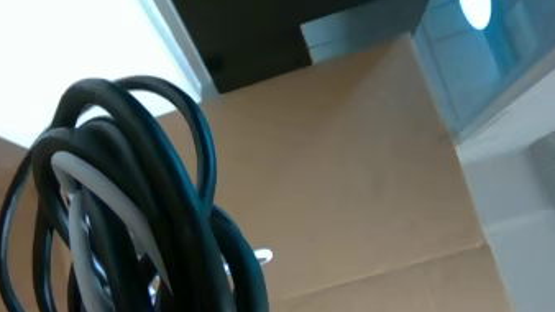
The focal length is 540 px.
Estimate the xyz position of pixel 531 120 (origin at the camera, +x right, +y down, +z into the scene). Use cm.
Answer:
(116.4, -15.8, 267.3)

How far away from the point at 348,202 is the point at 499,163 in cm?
259.5

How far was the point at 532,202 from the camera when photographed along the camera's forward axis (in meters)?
3.227

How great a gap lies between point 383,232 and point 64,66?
60.0 cm

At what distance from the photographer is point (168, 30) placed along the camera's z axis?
0.760 meters

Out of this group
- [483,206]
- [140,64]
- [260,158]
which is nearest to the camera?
[140,64]

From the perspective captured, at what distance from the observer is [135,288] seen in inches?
3.04

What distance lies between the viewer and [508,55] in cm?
327.8

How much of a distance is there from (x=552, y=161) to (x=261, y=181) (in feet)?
8.621

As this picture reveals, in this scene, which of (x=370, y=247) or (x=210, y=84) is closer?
(x=370, y=247)

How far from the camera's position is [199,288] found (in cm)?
7.5

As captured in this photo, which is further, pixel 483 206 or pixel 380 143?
pixel 483 206

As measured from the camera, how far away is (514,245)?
10.462 feet

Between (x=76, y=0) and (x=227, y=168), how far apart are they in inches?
18.84

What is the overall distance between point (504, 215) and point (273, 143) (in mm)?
2596

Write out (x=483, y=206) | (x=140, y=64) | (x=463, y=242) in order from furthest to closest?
(x=483, y=206)
(x=463, y=242)
(x=140, y=64)

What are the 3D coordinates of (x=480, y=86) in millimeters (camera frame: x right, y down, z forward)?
(1190, -410, 3405)

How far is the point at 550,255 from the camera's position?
3.144 meters

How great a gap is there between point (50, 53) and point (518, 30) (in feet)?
9.564

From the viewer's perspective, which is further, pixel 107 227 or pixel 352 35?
pixel 352 35

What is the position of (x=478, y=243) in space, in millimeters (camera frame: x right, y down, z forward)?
(337, 151, 952)

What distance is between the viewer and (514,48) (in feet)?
10.419

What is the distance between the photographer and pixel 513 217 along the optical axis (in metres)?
3.226
